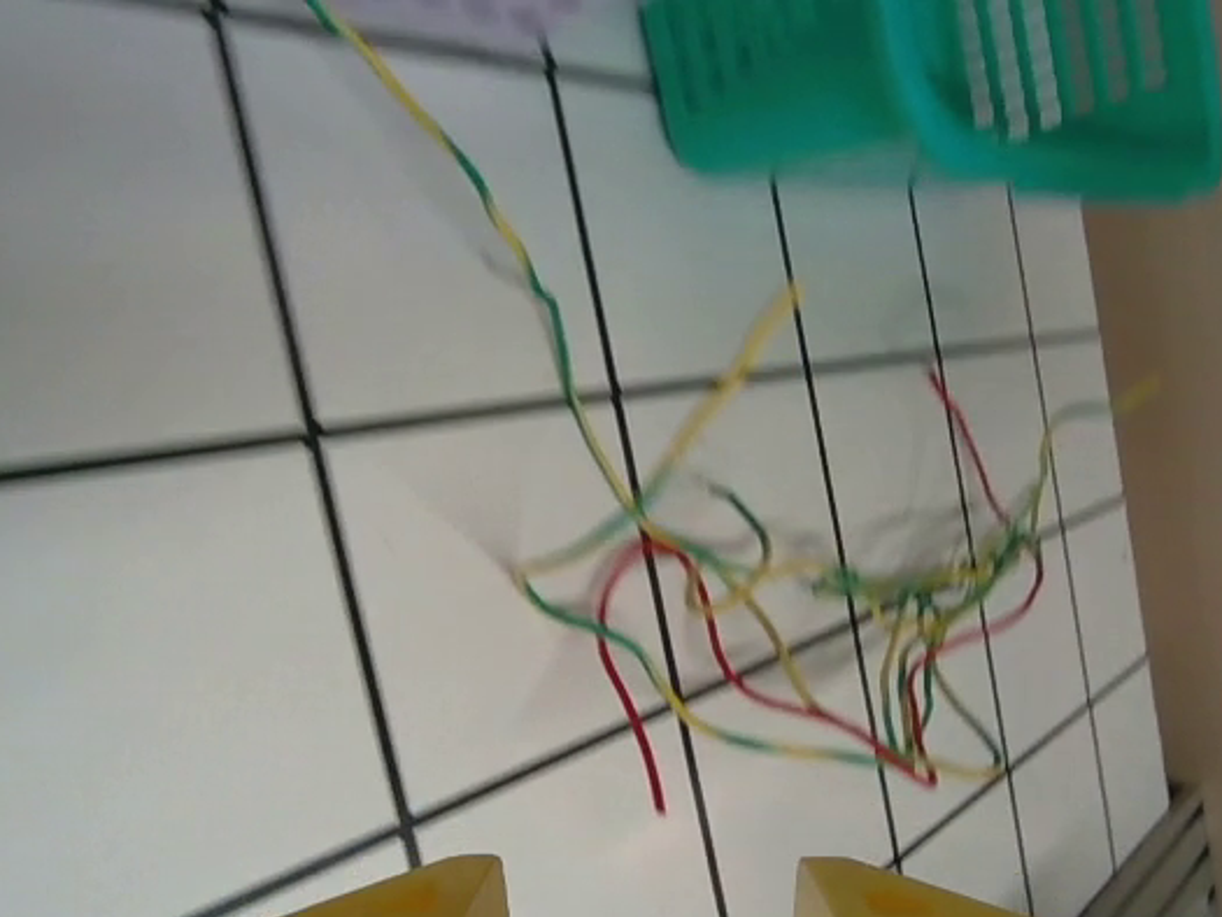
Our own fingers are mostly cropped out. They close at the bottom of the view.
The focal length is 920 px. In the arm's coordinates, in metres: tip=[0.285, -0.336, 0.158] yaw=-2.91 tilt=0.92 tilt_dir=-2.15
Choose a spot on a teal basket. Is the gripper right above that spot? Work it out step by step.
Teal basket: at (1090, 98)
Spot straight below the gripper: (186, 780)
Offset right in the image ~ 0.326 m
Offset up in the image ~ 0.271 m
Image right, in the arm's axes = (cos(yaw), sin(yaw)) = (cos(-2.91), sin(-2.91)) = (-0.973, -0.230)
Image up, in the arm's axes = (-sin(yaw), cos(yaw)) = (0.230, -0.973)
Move = offset right * image right + offset up * image up = 0.326 * (-0.973, -0.230) + 0.271 * (0.230, -0.973) = (-0.255, -0.339) m
New position = tip + move = (0.285, -0.336) + (-0.255, -0.339) = (0.030, -0.675) m
Distance to move = sqrt((-0.255)**2 + (-0.339)**2) = 0.424 m
Lined up (within 0.02 m)? 0.424 >= 0.02, so no
